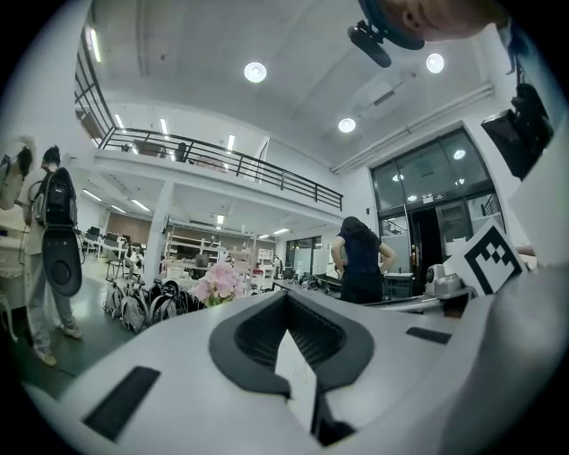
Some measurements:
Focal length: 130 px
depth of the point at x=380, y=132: 3.38 metres
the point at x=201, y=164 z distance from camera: 2.79 metres
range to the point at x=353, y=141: 4.34 metres
